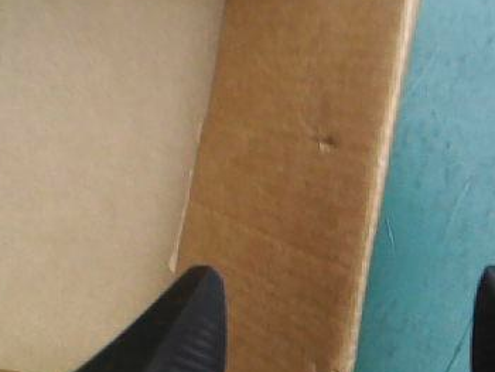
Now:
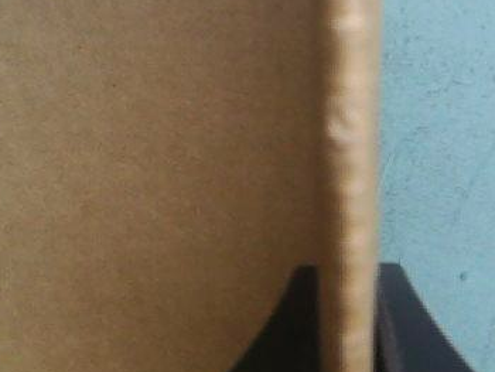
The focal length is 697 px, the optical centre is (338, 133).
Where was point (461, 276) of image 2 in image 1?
out of view
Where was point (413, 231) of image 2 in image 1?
hidden
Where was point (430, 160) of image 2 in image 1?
out of view
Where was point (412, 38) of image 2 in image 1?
out of view
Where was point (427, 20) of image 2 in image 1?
out of view
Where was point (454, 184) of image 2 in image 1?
out of view
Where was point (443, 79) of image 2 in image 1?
out of view
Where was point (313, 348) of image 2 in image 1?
on the gripper
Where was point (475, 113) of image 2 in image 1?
out of view
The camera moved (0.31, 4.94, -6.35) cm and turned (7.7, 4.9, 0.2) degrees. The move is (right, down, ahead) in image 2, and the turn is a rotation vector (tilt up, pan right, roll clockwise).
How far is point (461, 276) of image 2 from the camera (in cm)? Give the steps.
In image 1: out of view, so can't triangulate
Estimated depth ≈ 34.1 cm
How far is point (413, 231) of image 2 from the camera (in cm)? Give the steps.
In image 1: hidden, so can't triangulate
Estimated depth ≈ 34.4 cm
